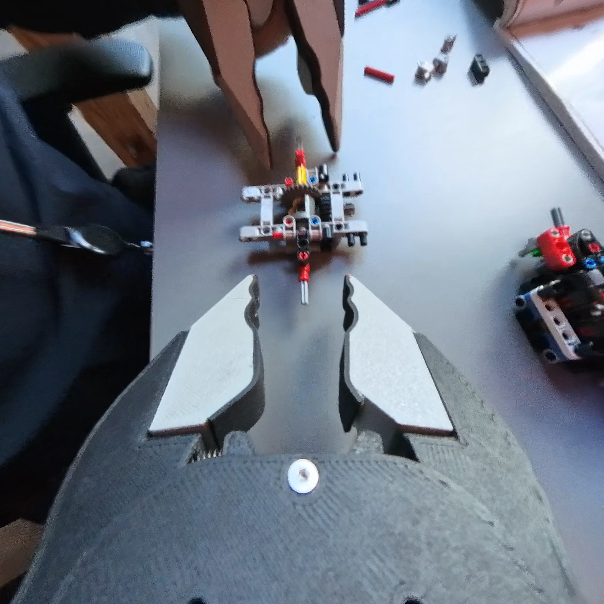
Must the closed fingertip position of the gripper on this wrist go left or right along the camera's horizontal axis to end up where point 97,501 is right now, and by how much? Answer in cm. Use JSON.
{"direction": "left", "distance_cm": 3.9}

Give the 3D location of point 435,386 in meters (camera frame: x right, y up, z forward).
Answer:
(0.039, -0.024, 0.073)

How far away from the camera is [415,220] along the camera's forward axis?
182 mm

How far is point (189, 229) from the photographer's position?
0.198m

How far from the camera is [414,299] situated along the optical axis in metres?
0.163

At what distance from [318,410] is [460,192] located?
0.601ft

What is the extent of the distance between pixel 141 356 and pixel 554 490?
0.305 metres

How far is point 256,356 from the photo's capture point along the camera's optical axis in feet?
0.270

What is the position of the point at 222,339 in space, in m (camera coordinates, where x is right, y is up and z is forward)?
(-0.028, -0.013, 0.089)

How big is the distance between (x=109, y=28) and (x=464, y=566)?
43.6cm

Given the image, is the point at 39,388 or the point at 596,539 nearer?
the point at 596,539

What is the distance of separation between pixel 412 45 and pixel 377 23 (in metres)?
0.052

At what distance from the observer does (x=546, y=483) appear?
126 mm

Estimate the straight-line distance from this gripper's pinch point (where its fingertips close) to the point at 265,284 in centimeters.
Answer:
3.4

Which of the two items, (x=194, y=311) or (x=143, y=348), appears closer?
(x=194, y=311)

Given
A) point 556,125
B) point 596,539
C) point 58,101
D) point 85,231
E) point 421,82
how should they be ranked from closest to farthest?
point 596,539
point 85,231
point 556,125
point 421,82
point 58,101

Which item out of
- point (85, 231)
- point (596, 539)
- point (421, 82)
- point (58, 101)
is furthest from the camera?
point (58, 101)

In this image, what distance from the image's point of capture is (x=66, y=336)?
19.0 cm

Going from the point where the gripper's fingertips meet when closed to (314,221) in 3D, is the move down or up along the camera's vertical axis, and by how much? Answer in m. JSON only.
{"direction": "up", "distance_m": 0.038}

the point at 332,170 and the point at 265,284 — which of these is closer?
the point at 265,284

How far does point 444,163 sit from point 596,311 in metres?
0.139

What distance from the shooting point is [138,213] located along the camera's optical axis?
0.870 ft

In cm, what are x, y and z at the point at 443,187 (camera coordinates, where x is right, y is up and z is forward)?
(10.5, 8.5, 18.9)

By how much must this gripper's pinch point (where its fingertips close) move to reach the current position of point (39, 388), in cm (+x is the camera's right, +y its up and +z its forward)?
(-18.4, -7.5, 2.5)

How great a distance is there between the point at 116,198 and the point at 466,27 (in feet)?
1.232

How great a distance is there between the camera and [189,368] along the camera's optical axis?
78 mm

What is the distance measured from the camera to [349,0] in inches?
11.00
